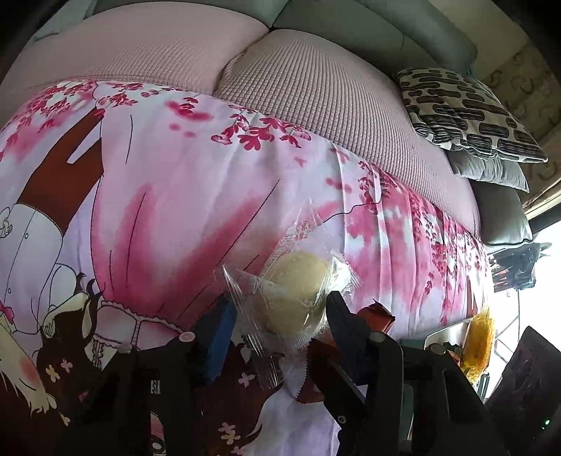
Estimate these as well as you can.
How far from the pink printed blanket near (175, 196) is point (331, 98)? In inches, please.
10.5

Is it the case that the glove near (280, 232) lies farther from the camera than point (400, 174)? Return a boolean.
not found

What's the distance from my viewpoint to point (307, 232)? In inches, please.
6.6

quick q: point (228, 302) under 5.2 inches from the cam? Return a boolean.
true

